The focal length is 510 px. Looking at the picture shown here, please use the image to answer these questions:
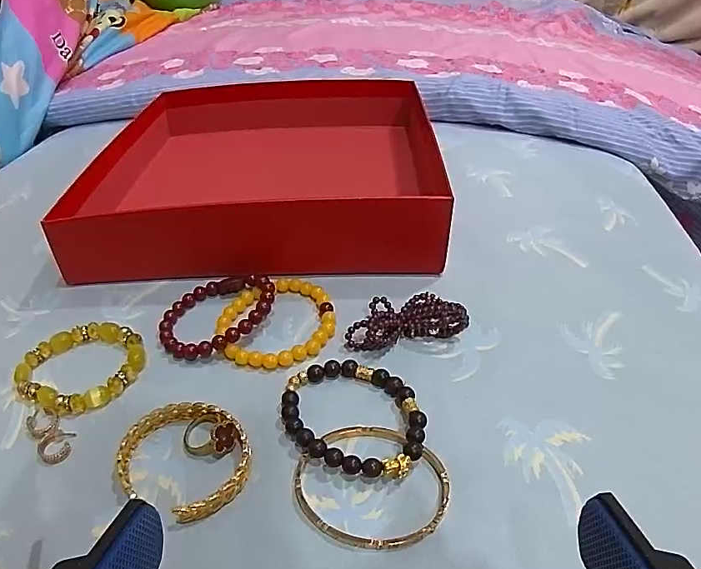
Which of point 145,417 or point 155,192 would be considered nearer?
point 145,417

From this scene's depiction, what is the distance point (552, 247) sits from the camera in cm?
32.1

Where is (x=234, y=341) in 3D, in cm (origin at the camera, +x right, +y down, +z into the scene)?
(-5.7, 2.7, 24.8)

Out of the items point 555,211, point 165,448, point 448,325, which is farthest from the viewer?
point 555,211

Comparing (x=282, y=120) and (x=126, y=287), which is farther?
(x=282, y=120)

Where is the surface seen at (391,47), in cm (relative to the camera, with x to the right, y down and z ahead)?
(5.1, -31.7, 63.5)

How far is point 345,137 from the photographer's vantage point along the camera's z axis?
459 millimetres

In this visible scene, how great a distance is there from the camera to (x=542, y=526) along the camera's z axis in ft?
0.57

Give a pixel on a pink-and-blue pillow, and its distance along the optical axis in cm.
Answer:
[536, 68], 59.2 cm

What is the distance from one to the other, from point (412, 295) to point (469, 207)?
10.8 cm

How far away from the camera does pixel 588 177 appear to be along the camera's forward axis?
1.340 ft

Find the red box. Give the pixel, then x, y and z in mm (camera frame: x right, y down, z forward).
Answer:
(252, 239), at (-53, -25, 280)

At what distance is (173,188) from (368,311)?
21.2cm

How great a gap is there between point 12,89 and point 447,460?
59.3 centimetres

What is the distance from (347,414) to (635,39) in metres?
1.15

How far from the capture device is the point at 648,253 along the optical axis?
32.1 centimetres

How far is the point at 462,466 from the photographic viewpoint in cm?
19.8

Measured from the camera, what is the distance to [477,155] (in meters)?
0.43

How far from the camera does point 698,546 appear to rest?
15.8cm
